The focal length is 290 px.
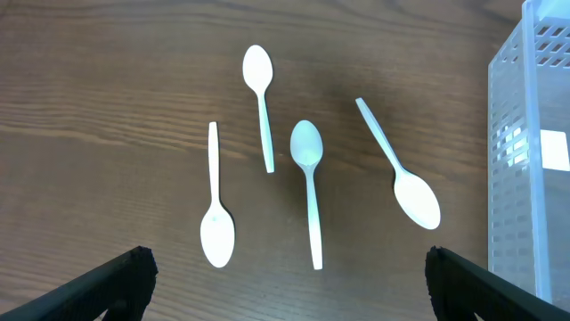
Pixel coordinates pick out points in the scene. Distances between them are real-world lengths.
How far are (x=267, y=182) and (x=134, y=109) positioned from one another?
0.682ft

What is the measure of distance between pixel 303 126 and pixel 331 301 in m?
0.193

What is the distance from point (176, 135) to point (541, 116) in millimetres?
424

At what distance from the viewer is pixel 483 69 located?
35.0 centimetres

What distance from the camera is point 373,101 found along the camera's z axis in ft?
1.149

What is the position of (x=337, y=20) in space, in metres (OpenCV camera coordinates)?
(0.069, -0.192, 0.396)

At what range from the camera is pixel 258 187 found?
329mm

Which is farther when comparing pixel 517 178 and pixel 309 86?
pixel 309 86

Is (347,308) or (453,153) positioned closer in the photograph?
(347,308)

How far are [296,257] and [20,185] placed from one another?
35.7cm

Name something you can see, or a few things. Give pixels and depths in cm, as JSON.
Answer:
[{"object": "spoons", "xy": [308, 179], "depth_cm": 32.5}]

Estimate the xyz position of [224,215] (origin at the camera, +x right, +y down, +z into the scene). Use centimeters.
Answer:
(-6.9, 6.0, 32.1)

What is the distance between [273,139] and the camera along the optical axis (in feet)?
1.137

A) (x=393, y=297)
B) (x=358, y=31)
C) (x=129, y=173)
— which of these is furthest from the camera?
(x=358, y=31)

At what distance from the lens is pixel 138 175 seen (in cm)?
34.9

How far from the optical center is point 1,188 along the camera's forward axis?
0.361 m

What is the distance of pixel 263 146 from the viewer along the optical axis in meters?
0.344

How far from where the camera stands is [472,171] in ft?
1.023
